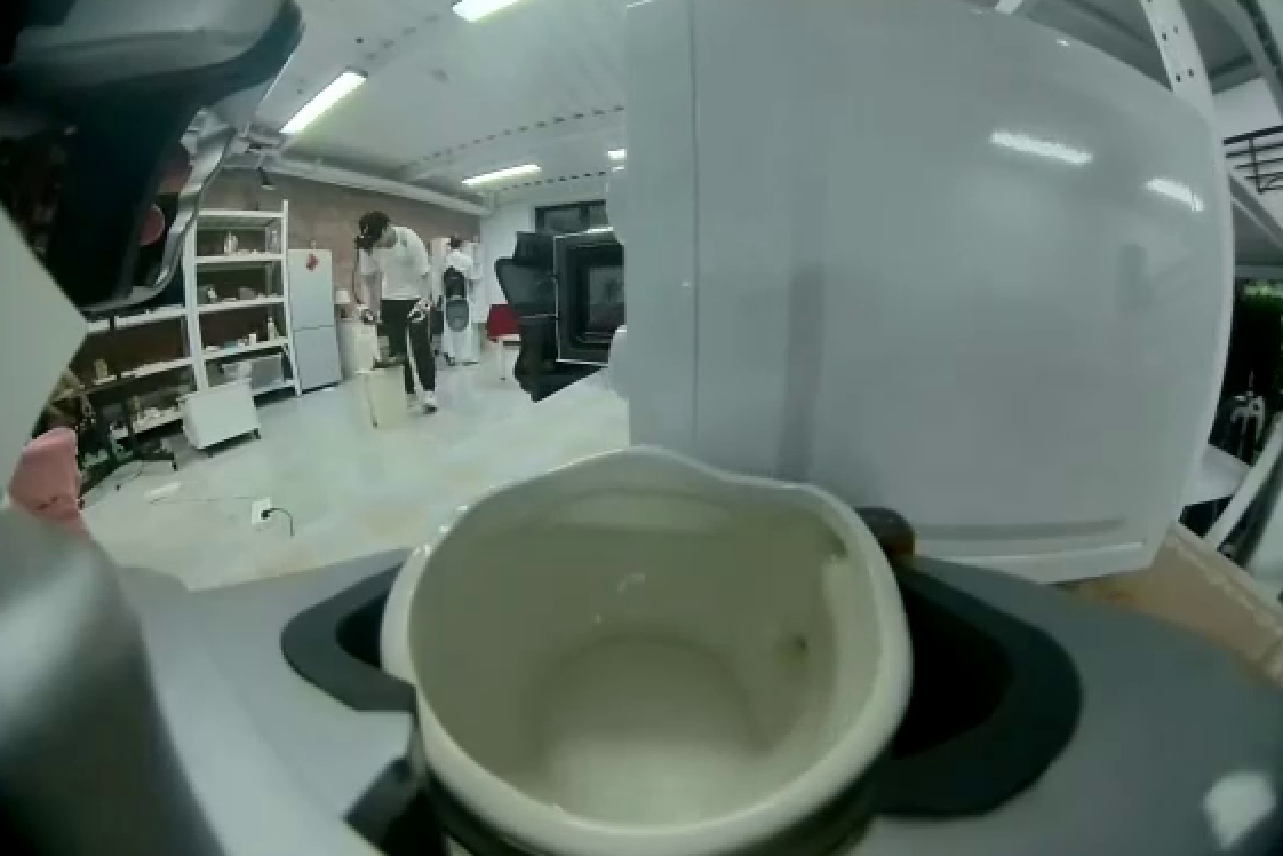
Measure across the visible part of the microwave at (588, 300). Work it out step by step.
Physical size ≈ 23.5 cm
Edge pixels: (588, 232), (588, 362)
Size in pixels = 362 − 232 = 130 px
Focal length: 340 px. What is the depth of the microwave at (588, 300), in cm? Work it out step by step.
Distance from the camera = focal length × physical size ÷ size in pixels = 340 × 23.5 ÷ 130 = 61.5 cm
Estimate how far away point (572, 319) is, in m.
0.63
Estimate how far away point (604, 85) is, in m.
2.61
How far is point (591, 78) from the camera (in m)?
2.49
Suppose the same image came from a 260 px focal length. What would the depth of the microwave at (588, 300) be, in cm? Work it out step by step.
Distance from the camera = focal length × physical size ÷ size in pixels = 260 × 23.5 ÷ 130 = 47.0 cm
